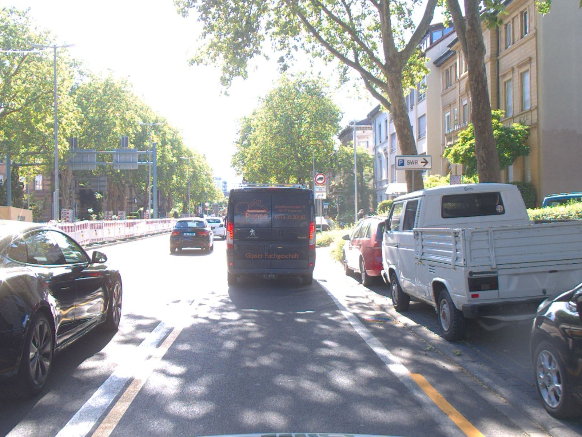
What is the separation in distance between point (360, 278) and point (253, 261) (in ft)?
9.95

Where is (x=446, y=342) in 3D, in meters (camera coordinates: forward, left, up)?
(7.21, -1.89, -1.43)

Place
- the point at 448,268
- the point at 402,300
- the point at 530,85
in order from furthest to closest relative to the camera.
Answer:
the point at 530,85 → the point at 402,300 → the point at 448,268

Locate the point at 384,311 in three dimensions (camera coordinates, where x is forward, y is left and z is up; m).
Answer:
(9.83, -1.56, -1.48)

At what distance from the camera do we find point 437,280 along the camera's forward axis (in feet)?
25.0

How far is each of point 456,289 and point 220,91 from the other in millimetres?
15627

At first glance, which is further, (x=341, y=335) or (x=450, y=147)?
(x=450, y=147)

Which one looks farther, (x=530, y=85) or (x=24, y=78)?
(x=24, y=78)

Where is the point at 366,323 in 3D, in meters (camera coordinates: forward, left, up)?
(8.70, -1.11, -1.47)

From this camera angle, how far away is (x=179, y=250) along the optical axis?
25939mm

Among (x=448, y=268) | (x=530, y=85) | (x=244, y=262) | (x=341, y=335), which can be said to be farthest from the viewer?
(x=530, y=85)

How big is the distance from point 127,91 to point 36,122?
76.0 ft

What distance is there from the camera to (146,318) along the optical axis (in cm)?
869

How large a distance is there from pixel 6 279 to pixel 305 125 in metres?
66.5

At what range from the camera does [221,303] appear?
10393 mm

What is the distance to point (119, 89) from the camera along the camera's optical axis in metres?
63.7

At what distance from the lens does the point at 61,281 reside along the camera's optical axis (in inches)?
232

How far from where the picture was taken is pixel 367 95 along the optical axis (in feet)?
81.6

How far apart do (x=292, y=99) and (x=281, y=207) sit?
183 ft

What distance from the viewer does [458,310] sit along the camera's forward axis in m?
7.07

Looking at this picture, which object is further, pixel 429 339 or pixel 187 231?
pixel 187 231

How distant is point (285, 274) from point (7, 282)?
8.48 m

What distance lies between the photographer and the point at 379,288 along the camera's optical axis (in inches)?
487
